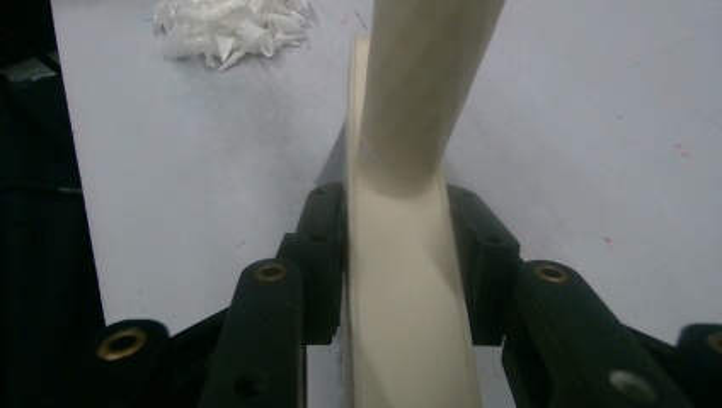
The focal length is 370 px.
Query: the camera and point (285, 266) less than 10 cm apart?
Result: Yes
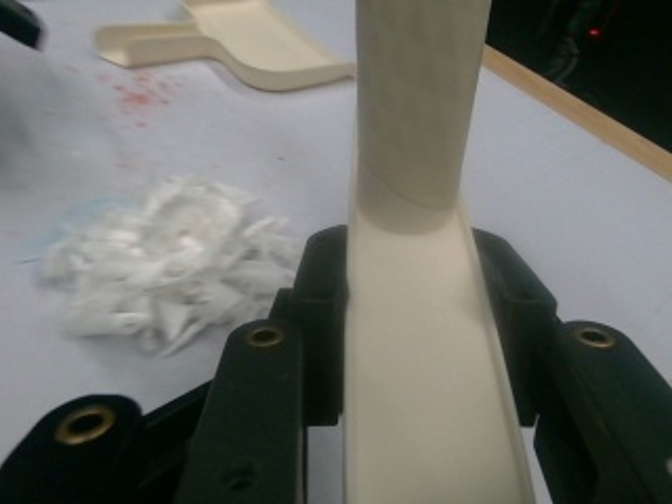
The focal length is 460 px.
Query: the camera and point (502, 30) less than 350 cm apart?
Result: Yes
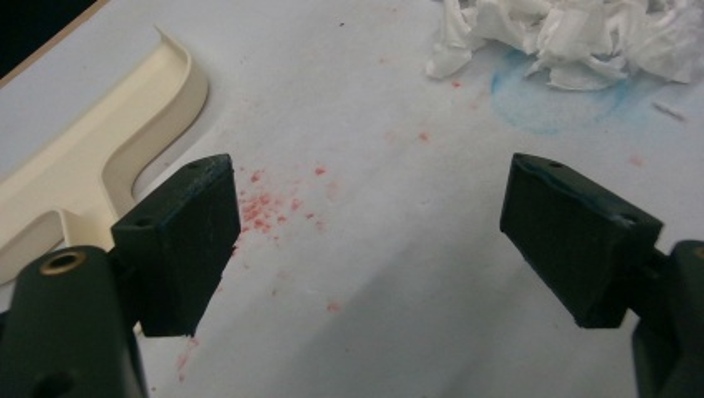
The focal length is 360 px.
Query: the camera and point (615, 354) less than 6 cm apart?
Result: No
